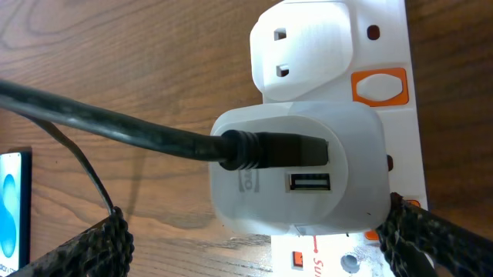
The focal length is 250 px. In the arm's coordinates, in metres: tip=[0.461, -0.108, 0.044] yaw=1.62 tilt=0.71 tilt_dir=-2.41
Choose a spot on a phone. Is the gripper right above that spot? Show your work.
Phone: at (16, 165)
Where the gripper would land: (243, 228)
Offset right in the image ≈ -0.343 m
Offset up in the image ≈ 0.019 m
Image right, in the arm's axes = (cos(yaw), sin(yaw)) = (cos(1.62), sin(1.62)) = (-0.049, 0.999)
Image up, in the arm's axes = (-sin(yaw), cos(yaw)) = (-0.999, -0.049)
Move = offset right · image right + offset up · image up = -0.343 · (-0.049, 0.999) + 0.019 · (-0.999, -0.049) = (-0.002, -0.344) m
Goal = tip + move = (0.461, -0.108) + (-0.002, -0.344) = (0.459, -0.452) m
Length of the move = √((-0.002)² + (-0.344)²) = 0.344 m
Lined up (within 0.02 m)? 0.344 ≥ 0.02, so no
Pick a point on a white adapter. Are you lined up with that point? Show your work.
White adapter: at (327, 199)
Where the gripper would land: (243, 228)
Offset right in the image ≈ 0.032 m
Offset up in the image ≈ 0.013 m
Image right, in the arm's axes = (cos(yaw), sin(yaw)) = (cos(1.62), sin(1.62)) = (-0.049, 0.999)
Image up, in the arm's axes = (-sin(yaw), cos(yaw)) = (-0.999, -0.049)
Move = offset right · image right + offset up · image up = 0.032 · (-0.049, 0.999) + 0.013 · (-0.999, -0.049) = (-0.015, 0.031) m
Goal = tip + move = (0.461, -0.108) + (-0.015, 0.031) = (0.446, -0.077) m
Length of the move = √((-0.015)² + 0.031²) = 0.034 m
Lined up (within 0.02 m)? 0.034 ≥ 0.02, so no
